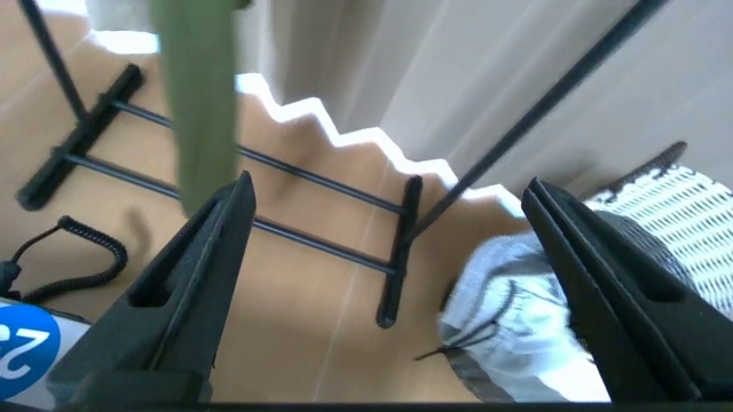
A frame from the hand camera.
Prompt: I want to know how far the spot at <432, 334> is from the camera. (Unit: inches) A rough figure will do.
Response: Around 32 in

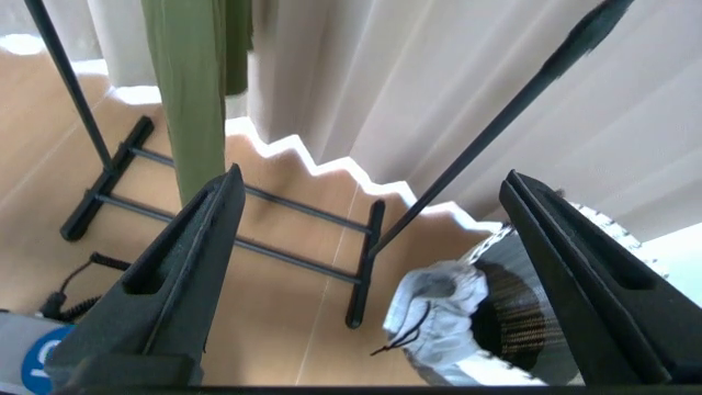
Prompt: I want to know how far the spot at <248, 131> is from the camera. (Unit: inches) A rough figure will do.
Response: Around 43 in

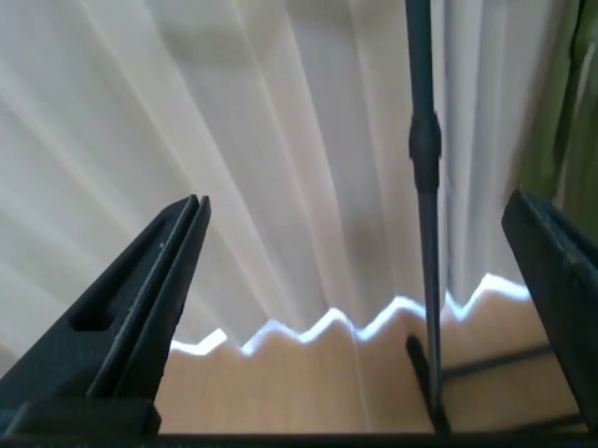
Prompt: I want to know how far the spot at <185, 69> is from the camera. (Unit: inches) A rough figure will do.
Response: Around 23 in

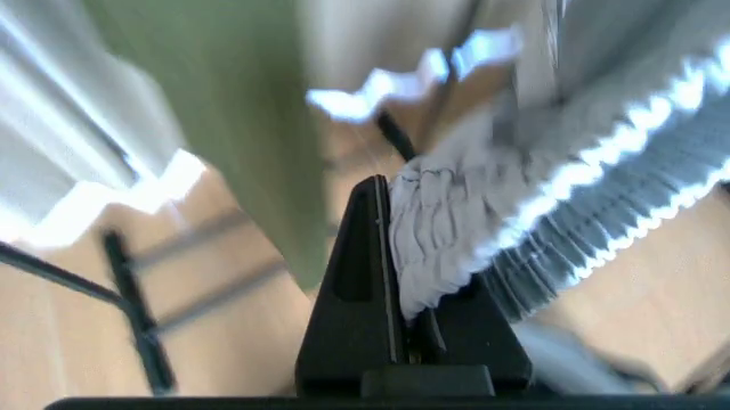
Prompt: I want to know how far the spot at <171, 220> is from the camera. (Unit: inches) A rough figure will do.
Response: Around 36 in

